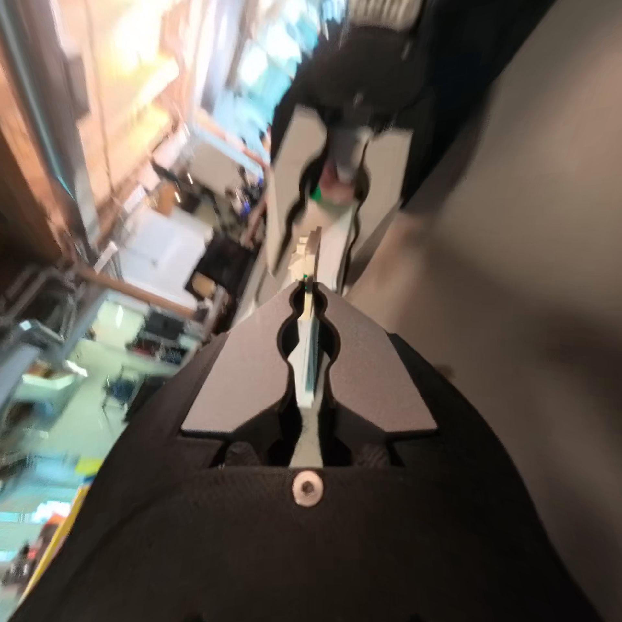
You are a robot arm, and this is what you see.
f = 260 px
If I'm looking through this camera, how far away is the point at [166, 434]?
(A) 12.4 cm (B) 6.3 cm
B
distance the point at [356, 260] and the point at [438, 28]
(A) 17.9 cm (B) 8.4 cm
A
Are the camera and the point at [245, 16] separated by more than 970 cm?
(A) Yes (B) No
B
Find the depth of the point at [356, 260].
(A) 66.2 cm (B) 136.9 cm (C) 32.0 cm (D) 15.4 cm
D
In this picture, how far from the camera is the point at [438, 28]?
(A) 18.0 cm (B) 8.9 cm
A
